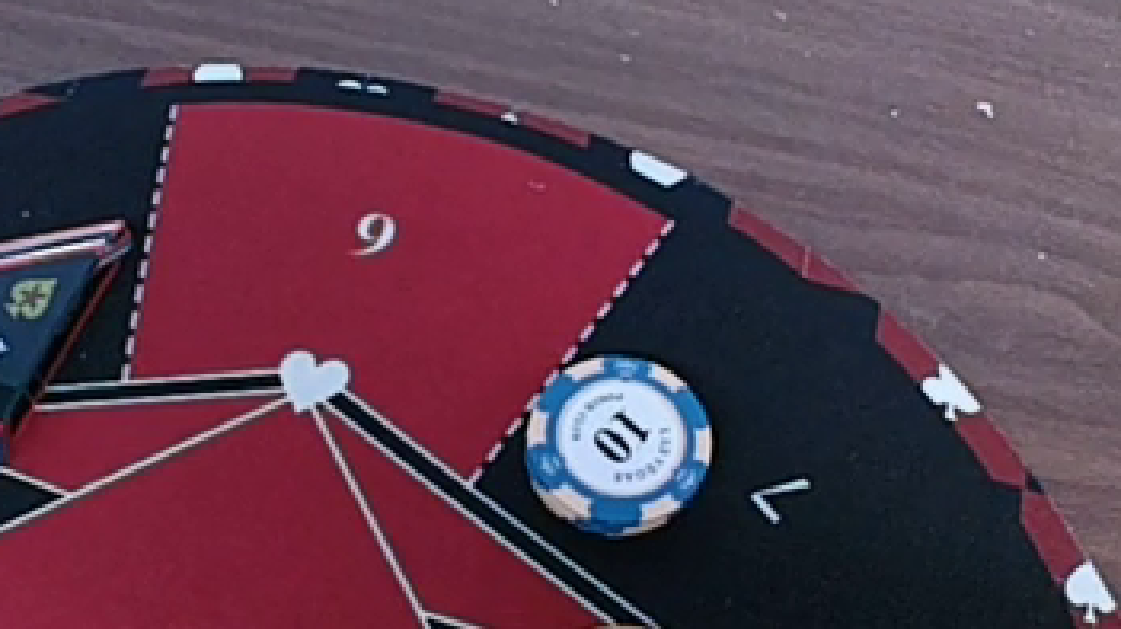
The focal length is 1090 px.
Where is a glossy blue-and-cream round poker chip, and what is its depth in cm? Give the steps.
Location: (621, 442)
Edges: (528, 445), (713, 445)
Apparent span = 713 - 528 = 185 px
Actual span ≈ 4.0 cm
Depth = focal length * actual span / apparent span = 1090 * 4.0 / 185 = 23.6 cm
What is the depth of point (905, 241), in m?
0.275
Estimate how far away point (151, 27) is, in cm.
31.2
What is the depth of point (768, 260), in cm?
26.7
